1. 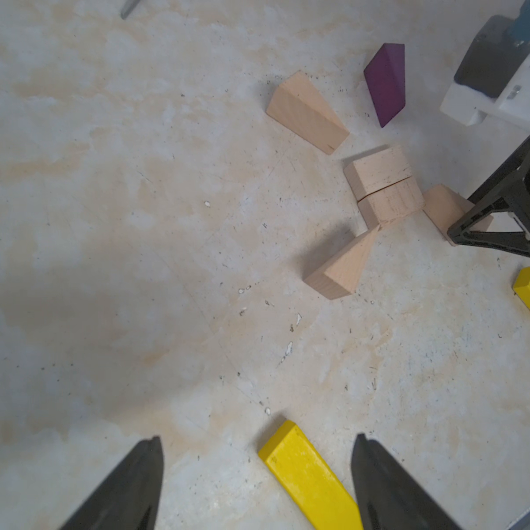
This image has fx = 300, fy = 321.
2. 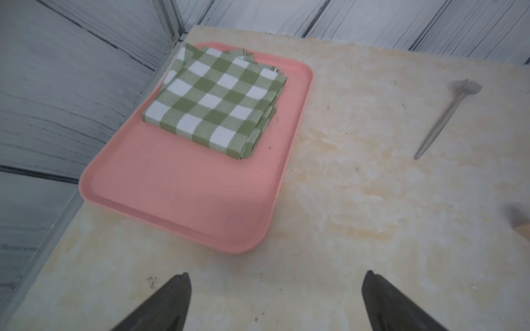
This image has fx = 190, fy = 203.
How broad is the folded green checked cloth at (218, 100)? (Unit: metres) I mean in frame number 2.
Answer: Best guess: 0.168 meters.
